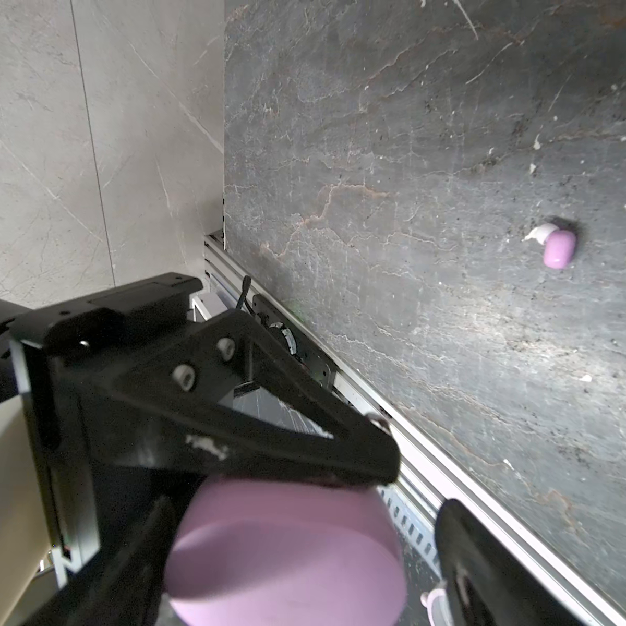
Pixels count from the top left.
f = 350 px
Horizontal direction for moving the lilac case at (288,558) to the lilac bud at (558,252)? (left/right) right
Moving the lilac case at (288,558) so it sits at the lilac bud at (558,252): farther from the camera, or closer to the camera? farther
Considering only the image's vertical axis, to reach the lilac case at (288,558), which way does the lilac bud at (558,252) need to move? down
